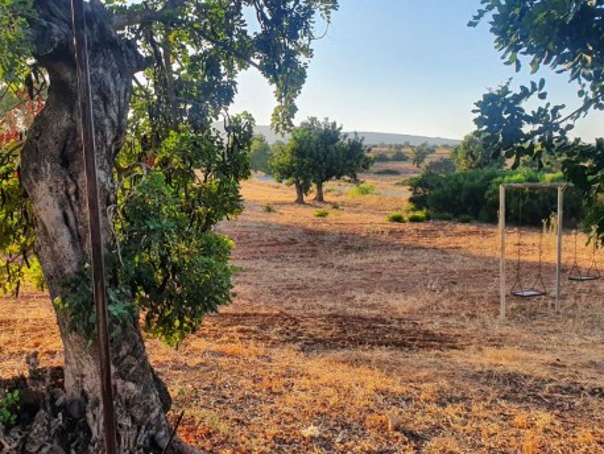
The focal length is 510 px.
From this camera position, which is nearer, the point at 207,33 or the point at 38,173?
the point at 38,173

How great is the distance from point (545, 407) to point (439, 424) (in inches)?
61.0

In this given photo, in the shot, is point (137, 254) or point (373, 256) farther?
point (373, 256)

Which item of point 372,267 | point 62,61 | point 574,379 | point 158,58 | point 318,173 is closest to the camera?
point 62,61

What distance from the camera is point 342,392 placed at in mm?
6451

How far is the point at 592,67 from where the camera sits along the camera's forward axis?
12.9ft

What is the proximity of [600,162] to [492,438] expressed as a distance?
10.2 ft

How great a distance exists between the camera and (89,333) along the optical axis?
12.2 ft

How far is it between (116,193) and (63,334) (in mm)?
1249

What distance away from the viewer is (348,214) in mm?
31975

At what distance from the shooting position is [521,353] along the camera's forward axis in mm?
8820

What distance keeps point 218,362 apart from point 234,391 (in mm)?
1215

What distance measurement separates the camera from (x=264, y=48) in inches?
220

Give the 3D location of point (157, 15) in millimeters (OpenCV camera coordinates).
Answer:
(-1341, -1966, 4602)

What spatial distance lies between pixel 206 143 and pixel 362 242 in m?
16.7

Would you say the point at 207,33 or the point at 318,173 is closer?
the point at 207,33

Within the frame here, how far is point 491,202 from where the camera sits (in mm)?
30395

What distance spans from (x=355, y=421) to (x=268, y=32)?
428cm

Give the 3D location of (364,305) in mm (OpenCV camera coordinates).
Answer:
(1393, 1770, 11970)

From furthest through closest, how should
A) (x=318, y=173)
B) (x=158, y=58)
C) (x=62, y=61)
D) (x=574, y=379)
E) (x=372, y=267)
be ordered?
(x=318, y=173), (x=372, y=267), (x=574, y=379), (x=158, y=58), (x=62, y=61)

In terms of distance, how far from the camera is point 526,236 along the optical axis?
78.8 ft

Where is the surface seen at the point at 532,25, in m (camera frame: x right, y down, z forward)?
(1.59, -1.40, 3.69)

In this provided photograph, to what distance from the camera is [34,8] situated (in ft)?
11.5
